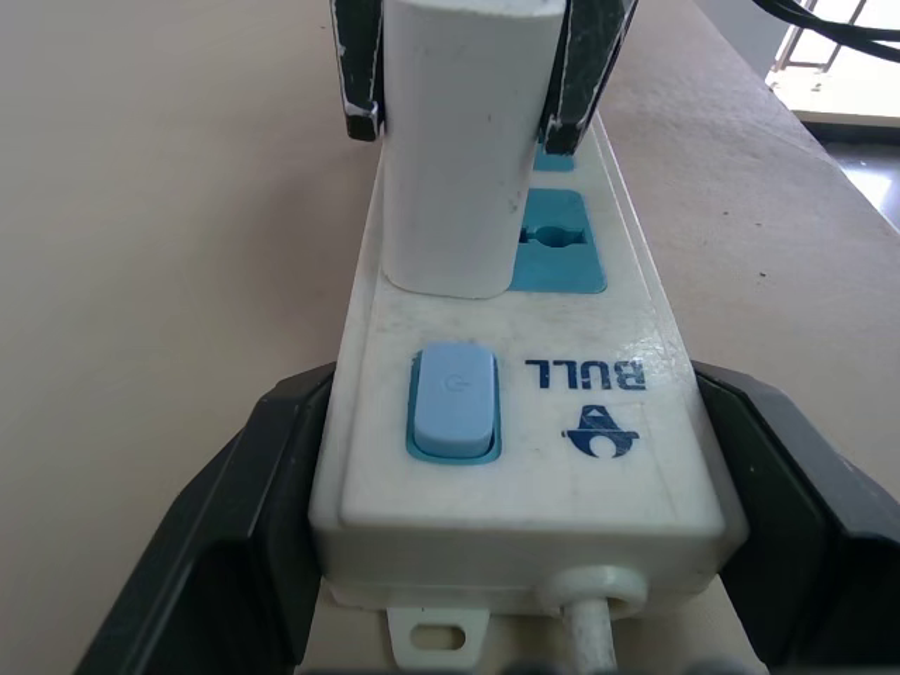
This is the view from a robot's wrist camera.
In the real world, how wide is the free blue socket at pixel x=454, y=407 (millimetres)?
11mm.
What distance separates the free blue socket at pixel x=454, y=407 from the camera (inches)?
3.1in.
